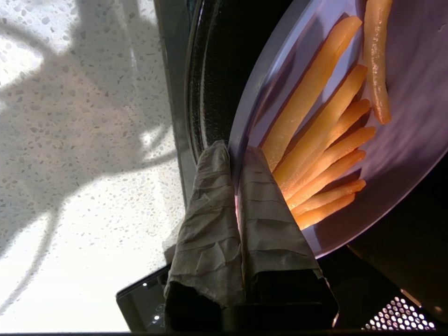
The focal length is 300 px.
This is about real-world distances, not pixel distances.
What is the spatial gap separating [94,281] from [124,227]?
7.2 cm

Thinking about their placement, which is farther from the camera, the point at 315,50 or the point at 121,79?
the point at 121,79

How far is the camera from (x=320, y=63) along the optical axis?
0.145 m

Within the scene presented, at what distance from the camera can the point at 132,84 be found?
0.193 meters

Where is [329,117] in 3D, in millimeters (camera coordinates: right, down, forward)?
(56, -27, 167)

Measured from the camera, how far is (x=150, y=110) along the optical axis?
21.3 cm

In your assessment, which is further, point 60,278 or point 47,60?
point 60,278

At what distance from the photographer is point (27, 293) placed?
0.243m

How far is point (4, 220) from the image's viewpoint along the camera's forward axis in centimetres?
19.4

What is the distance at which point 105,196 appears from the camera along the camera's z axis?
234mm

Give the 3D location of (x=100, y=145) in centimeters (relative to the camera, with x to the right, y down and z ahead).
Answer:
(-8.5, -1.6, 20.4)

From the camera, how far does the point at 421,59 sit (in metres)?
0.196

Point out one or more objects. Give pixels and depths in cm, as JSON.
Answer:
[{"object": "fries", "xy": [324, 135], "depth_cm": 16.9}, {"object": "plate", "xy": [417, 93], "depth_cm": 21.1}]

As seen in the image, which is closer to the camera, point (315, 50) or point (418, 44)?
point (315, 50)

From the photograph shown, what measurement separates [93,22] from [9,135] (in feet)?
0.262

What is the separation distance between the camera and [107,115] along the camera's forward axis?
19.5 cm

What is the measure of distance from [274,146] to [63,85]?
12.3cm

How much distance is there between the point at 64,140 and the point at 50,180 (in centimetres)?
3.2
